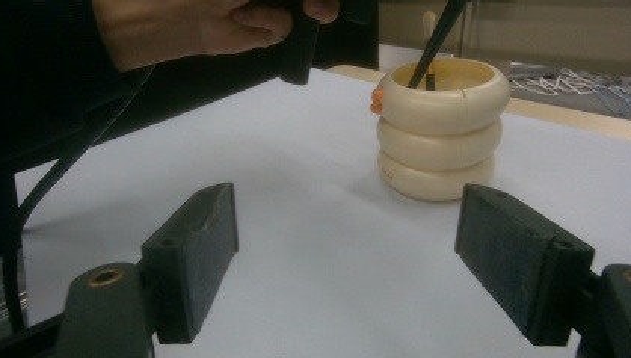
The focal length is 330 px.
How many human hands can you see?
One
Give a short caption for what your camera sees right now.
Cream ringed pot on a white table
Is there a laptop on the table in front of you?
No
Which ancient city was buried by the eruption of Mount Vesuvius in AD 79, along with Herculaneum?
Pompeii
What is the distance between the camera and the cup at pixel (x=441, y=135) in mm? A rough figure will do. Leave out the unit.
243
